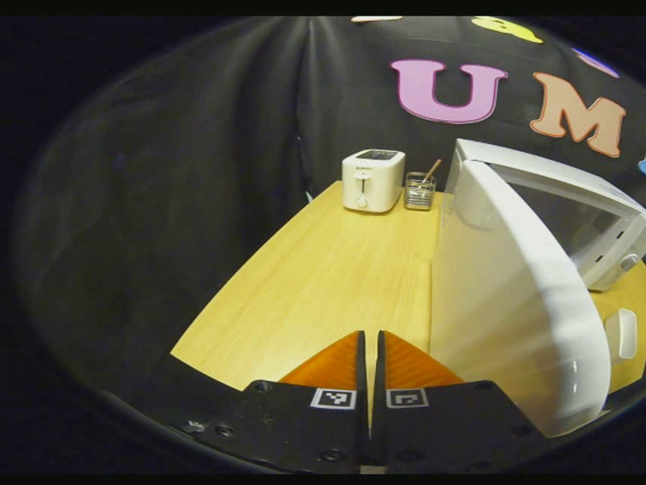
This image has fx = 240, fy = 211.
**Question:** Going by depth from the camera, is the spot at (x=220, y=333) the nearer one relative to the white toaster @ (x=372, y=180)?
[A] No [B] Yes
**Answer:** [B]

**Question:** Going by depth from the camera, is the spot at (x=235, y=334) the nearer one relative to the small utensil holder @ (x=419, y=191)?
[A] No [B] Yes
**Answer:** [B]

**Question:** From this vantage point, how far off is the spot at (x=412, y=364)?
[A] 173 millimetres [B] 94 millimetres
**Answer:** [B]

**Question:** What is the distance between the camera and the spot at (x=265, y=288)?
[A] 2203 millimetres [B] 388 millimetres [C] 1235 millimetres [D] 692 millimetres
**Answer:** [B]

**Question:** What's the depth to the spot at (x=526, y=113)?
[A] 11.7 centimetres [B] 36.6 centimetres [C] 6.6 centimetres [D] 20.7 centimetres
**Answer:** [B]

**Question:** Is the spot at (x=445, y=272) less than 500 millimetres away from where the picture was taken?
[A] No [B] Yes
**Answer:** [B]

